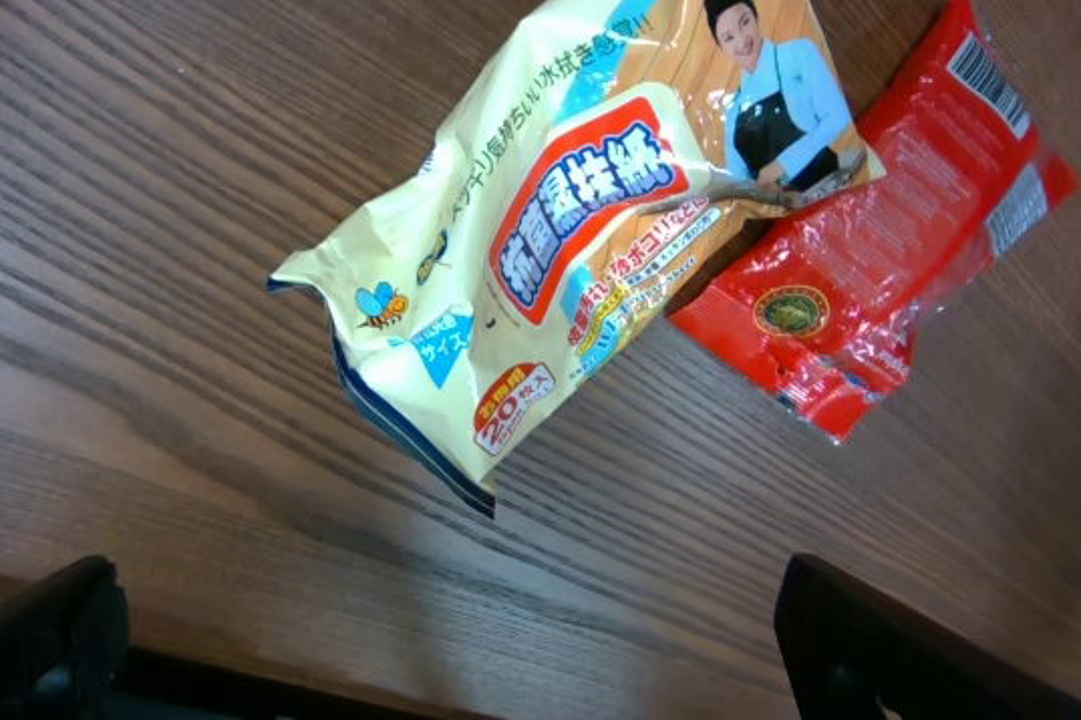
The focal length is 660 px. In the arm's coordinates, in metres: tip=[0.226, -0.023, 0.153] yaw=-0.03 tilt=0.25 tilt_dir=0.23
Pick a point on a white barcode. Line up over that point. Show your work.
White barcode: pixel (971, 67)
Spot straight below the gripper: (356, 319)
Error right in the picture ≈ 0.239 m
Error up in the picture ≈ 0.079 m
Picture right, in the arm's axes = (cos(yaw), sin(yaw)) = (cos(-0.03), sin(-0.03)) = (1.000, -0.030)
Picture up, in the arm's axes = (-sin(yaw), cos(yaw)) = (0.030, 1.000)
Move = error right * picture right + error up * picture up = 0.239 * (1.000, -0.030) + 0.079 * (0.030, 1.000) = (0.241, 0.072) m
Goal = tip + move = (0.226, -0.023) + (0.241, 0.072) = (0.467, 0.049) m
Length of the move = sqrt(0.241^2 + 0.072^2) = 0.252 m
Lined up to begin with (within 0.02 m)? 0.252 >= 0.02, so no
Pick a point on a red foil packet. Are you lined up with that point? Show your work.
Red foil packet: pixel (816, 306)
Spot straight below the gripper: (356, 319)
Error right in the picture ≈ 0.188 m
Error up in the picture ≈ -0.012 m
Picture right, in the arm's axes = (cos(yaw), sin(yaw)) = (cos(-0.03), sin(-0.03)) = (1.000, -0.030)
Picture up, in the arm's axes = (-sin(yaw), cos(yaw)) = (0.030, 1.000)
Move = error right * picture right + error up * picture up = 0.188 * (1.000, -0.030) + (-0.012) * (0.030, 1.000) = (0.188, -0.018) m
Goal = tip + move = (0.226, -0.023) + (0.188, -0.018) = (0.414, -0.041) m
Length of the move = sqrt(0.188^2 + (-0.018)^2) = 0.189 m
Lined up (within 0.02 m)? 0.189 >= 0.02, so no
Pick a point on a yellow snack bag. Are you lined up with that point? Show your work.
Yellow snack bag: pixel (649, 125)
Spot straight below the gripper: (356, 319)
Error right in the picture ≈ 0.096 m
Error up in the picture ≈ 0.058 m
Picture right, in the arm's axes = (cos(yaw), sin(yaw)) = (cos(-0.03), sin(-0.03)) = (1.000, -0.030)
Picture up, in the arm's axes = (-sin(yaw), cos(yaw)) = (0.030, 1.000)
Move = error right * picture right + error up * picture up = 0.096 * (1.000, -0.030) + 0.058 * (0.030, 1.000) = (0.098, 0.055) m
Goal = tip + move = (0.226, -0.023) + (0.098, 0.055) = (0.324, 0.032) m
Length of the move = sqrt(0.098^2 + 0.055^2) = 0.112 m
Lined up (within 0.02 m)? 0.112 >= 0.02, so no
